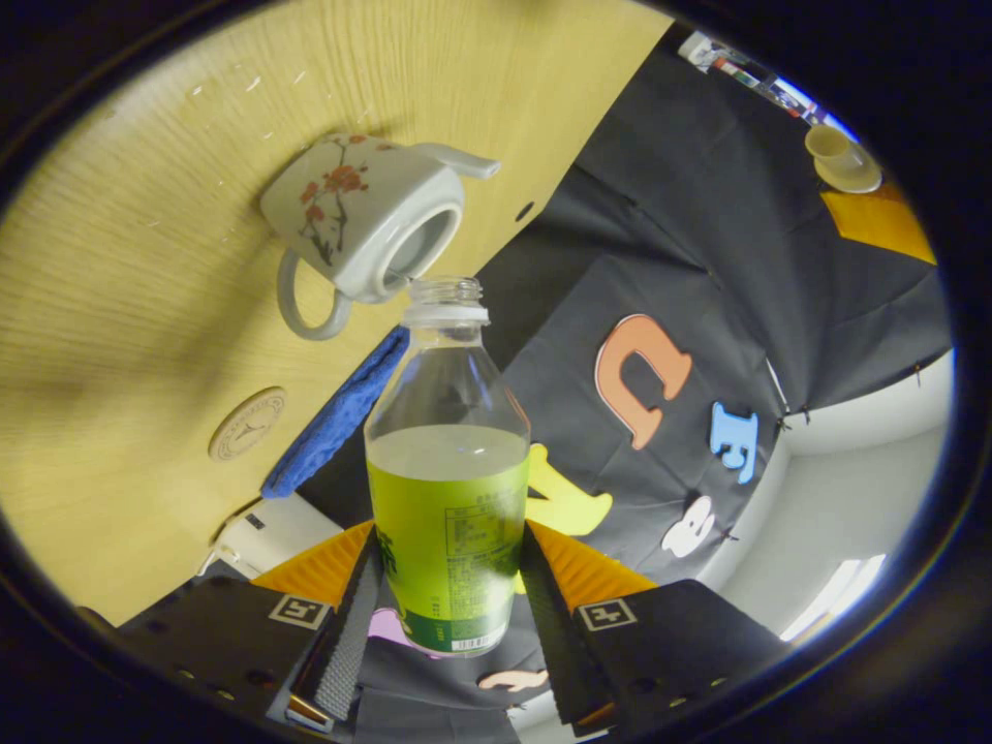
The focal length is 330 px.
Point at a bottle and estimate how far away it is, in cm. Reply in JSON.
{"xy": [447, 422], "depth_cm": 9.9}
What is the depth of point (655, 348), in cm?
78.4
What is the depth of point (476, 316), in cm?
10.9
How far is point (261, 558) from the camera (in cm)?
35.1
